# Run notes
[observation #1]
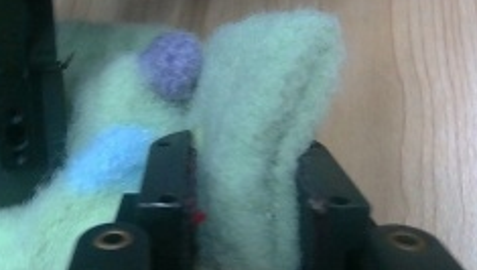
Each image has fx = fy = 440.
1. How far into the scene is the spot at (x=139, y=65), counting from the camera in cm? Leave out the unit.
11.0
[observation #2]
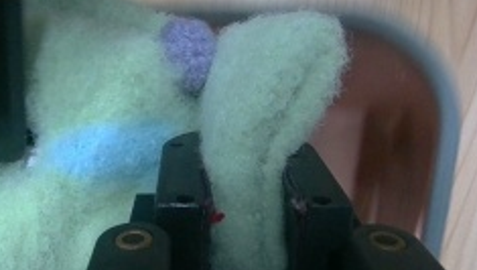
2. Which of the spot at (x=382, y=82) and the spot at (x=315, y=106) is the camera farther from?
spot at (x=382, y=82)
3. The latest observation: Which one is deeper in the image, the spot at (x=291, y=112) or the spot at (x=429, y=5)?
spot at (x=429, y=5)
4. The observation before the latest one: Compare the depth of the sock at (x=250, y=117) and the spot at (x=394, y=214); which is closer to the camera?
sock at (x=250, y=117)
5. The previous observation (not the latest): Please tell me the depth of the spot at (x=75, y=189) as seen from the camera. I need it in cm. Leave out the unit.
9.6
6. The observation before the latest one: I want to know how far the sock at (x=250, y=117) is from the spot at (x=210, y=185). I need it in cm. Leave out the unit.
1.6
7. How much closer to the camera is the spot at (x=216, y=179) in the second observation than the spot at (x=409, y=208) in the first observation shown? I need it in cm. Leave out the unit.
2.0
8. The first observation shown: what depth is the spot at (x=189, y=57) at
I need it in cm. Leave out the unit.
10.3
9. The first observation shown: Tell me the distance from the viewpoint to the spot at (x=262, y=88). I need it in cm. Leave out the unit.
8.6
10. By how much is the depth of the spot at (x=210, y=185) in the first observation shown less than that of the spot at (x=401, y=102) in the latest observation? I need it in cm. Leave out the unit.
12.9
